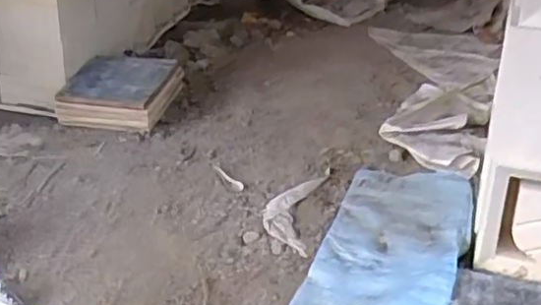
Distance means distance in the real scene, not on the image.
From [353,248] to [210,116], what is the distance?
69.1 cm

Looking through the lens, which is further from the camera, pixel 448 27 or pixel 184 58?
pixel 448 27

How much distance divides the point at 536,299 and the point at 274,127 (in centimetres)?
79.3

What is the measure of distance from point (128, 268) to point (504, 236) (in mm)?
639

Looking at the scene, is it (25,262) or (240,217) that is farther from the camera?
(240,217)

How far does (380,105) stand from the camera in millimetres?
1751

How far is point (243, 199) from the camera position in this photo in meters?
1.293

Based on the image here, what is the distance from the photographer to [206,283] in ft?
3.530

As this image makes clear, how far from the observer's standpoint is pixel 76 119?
1.550m

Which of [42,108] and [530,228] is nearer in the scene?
[530,228]

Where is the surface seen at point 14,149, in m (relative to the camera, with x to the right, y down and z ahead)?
(-0.601, -0.009, 1.479)

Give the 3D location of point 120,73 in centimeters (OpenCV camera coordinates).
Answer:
(-38.0, -20.1, 159.9)

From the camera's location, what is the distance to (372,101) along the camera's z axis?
5.807ft

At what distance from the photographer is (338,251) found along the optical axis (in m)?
1.131

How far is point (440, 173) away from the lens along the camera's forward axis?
1.392 metres

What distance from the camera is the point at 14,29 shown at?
4.921 ft

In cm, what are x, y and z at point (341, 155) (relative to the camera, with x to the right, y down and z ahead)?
(16.3, 0.6, 149.2)

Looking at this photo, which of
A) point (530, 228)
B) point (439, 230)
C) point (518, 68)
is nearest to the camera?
point (518, 68)

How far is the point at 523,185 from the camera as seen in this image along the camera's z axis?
1018 millimetres

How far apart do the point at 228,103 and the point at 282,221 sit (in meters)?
0.639

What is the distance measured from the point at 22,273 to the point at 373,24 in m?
1.918

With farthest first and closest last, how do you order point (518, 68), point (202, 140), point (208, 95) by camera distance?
1. point (208, 95)
2. point (202, 140)
3. point (518, 68)

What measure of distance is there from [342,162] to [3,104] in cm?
87.8
